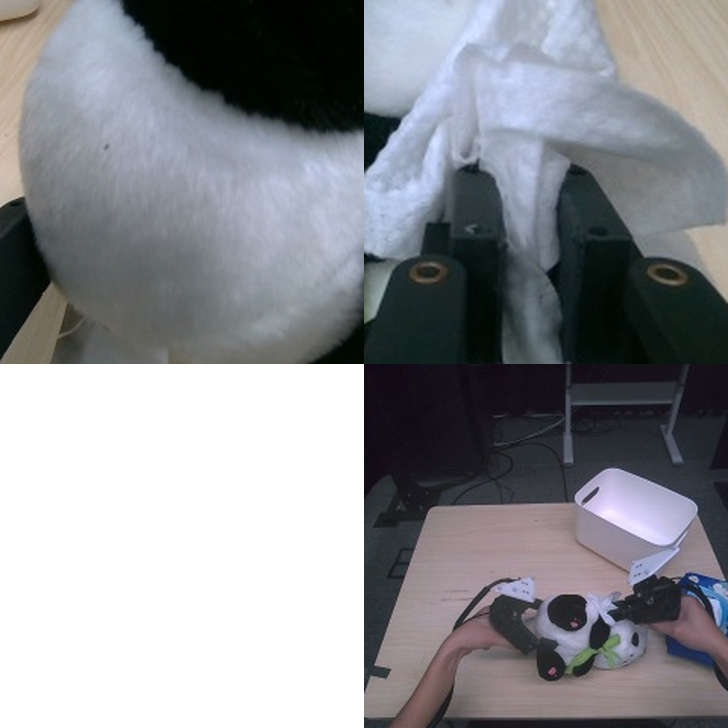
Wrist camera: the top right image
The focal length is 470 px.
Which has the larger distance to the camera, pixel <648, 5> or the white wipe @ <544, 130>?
pixel <648, 5>
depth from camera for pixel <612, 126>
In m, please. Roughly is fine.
0.10 metres
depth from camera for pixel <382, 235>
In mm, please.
104 millimetres
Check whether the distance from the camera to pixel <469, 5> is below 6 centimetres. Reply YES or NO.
NO
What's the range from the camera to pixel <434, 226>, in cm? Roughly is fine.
9 centimetres
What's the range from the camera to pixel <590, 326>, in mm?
79 millimetres
